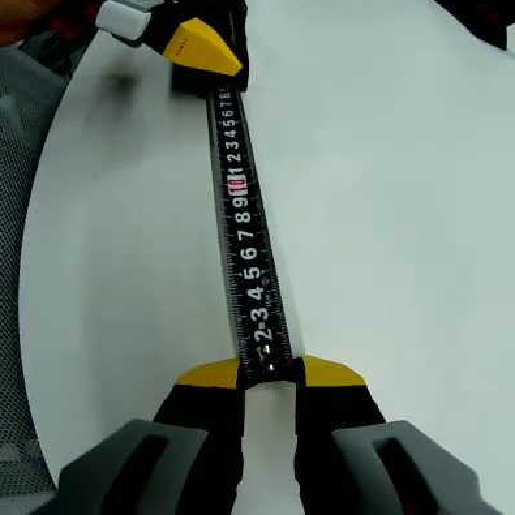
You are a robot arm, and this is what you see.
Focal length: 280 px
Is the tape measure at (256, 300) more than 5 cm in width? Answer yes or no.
No

